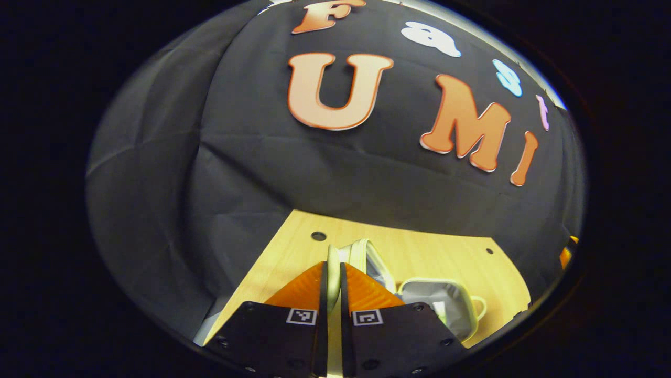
Tell me if the spot at pixel (465, 270) is nearer to the camera than 9 inches. Answer yes or no.
=> No
Tell me if the spot at pixel (235, 124) is nearer to the camera than 10 inches. Answer yes or no.
=> No
Tell me if the spot at pixel (195, 219) is nearer to the camera than 50 inches. Answer yes or no.
=> Yes
